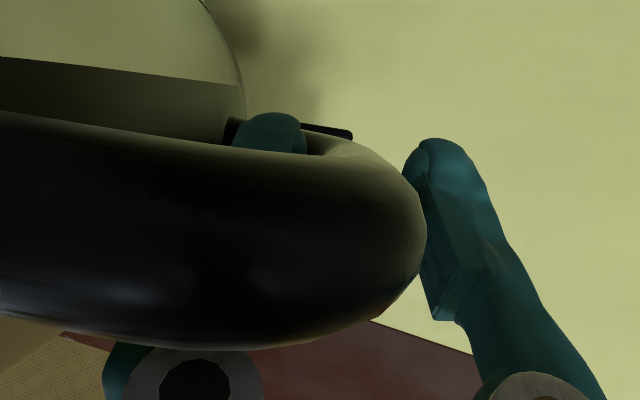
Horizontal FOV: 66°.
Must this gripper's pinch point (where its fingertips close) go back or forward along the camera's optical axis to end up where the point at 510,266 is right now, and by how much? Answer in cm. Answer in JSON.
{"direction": "back", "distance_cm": 2.8}

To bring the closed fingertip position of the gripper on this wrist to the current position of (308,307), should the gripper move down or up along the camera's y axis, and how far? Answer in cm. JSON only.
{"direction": "down", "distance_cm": 2.1}

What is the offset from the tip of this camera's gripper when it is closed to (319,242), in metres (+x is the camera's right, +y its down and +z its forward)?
(-0.008, 0.013, -0.067)

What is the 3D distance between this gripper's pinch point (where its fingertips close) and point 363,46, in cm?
15.6

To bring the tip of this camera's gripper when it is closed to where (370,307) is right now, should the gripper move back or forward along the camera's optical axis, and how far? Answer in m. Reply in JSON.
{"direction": "back", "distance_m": 0.058}

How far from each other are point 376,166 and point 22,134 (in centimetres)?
4.6

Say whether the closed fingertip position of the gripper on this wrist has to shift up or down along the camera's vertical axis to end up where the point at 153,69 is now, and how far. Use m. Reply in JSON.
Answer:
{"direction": "up", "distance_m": 0.022}

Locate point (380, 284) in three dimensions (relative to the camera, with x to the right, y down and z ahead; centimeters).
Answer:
(0.8, 1.1, 6.2)

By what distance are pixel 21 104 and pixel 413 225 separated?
57 millimetres

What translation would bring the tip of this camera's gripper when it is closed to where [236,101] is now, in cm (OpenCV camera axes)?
(-4.0, -2.9, 6.7)

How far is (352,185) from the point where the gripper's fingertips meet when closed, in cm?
6.1

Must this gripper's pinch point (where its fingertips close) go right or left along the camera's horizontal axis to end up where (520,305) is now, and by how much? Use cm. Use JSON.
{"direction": "right", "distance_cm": 2.8}

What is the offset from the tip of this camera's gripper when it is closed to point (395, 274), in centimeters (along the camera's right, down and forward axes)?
(0.2, 1.8, -5.8)

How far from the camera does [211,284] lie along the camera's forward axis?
0.166ft

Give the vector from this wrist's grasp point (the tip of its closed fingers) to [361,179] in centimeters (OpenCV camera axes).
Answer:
(-0.2, 0.6, -5.8)

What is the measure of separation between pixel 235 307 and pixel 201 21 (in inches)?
5.77

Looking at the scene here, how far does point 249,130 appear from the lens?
10.7 cm

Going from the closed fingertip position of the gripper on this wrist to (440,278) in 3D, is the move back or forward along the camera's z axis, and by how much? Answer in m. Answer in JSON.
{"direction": "back", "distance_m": 0.026}

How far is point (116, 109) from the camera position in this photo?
0.094m

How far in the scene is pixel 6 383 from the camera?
4.136 feet
